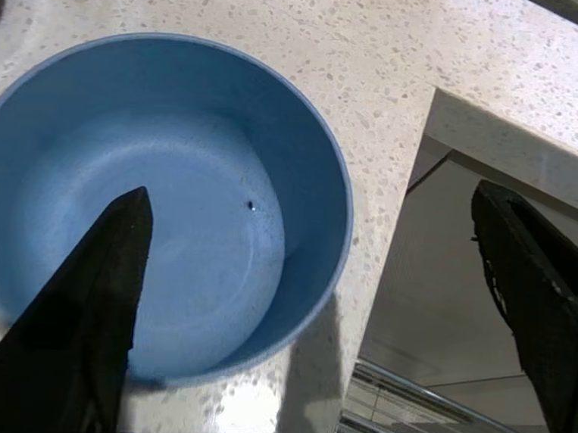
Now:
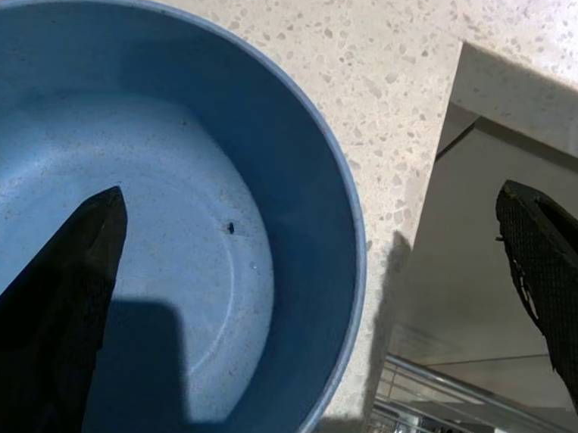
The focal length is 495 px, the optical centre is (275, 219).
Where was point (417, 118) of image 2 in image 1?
[397, 146]
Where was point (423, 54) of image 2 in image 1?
[404, 96]
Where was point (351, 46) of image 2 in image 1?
[347, 87]
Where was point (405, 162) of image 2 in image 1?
[387, 178]
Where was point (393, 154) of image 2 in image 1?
[377, 172]
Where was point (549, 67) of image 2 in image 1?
[503, 111]
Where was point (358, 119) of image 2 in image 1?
[351, 144]
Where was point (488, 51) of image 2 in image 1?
[455, 96]
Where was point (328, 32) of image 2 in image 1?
[329, 76]
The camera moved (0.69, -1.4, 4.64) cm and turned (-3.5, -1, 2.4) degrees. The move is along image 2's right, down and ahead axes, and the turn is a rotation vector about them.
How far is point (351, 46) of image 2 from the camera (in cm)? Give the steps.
Match in image 1: (347, 87)
Lens distortion: small
Corrected for the turn = (347, 87) rotated by (3.5, 1, -2.4) degrees = (351, 50)
Parallax in y = 50 − 46 = 4 px, too small to triangulate
Depth ≈ 19.0 cm
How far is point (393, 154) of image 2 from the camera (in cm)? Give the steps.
Match in image 1: (377, 172)
Lens distortion: small
Corrected for the turn = (377, 172) rotated by (3.5, 1, -2.4) degrees = (384, 137)
Parallax in y = 137 − 154 = -17 px
Pixels from centre = 137 − 219 = -82 px
Depth = (focal length × move down − pixels from centre × move ahead) / parallax = (495 × (-1.4) − (-82) × 4.64) / (-17) = (-693 − (-380.48)) / (-17) = -312.52 / (-17) = 18.4 cm
